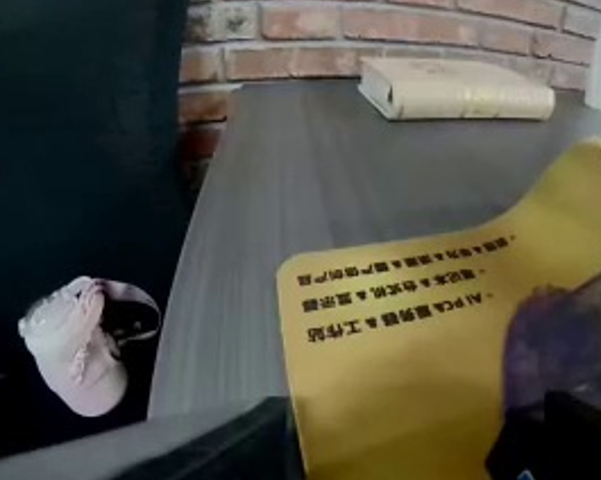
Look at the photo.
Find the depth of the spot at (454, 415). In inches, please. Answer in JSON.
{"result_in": 3.9}
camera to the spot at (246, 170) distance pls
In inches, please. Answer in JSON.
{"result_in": 10.6}
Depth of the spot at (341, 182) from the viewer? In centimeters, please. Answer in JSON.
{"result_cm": 24.1}
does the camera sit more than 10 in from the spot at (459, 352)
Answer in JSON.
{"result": false}
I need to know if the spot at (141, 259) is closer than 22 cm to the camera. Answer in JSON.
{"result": false}
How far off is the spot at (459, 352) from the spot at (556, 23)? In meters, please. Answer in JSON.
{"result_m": 0.693}
